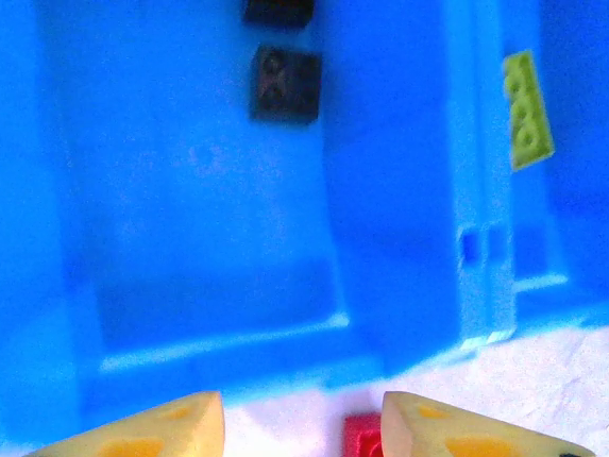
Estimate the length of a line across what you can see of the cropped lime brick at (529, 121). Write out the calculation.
True size ≈ 6.5 cm
Opposite edges: (522, 52), (534, 161)
Size in the image = √((534 − 522)² + (161 − 52)²) = 110 px
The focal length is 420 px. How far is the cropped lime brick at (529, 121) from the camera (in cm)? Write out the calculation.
Distance = focal length × true size ÷ size in the image = 420 × 6.5 ÷ 110 = 24.8 cm
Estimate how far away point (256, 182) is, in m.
0.221
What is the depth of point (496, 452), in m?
0.069
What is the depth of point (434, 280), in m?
0.147
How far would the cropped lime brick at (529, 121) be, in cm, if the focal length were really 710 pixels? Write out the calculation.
Distance = focal length × true size ÷ size in the image = 710 × 6.5 ÷ 110 = 42.0 cm
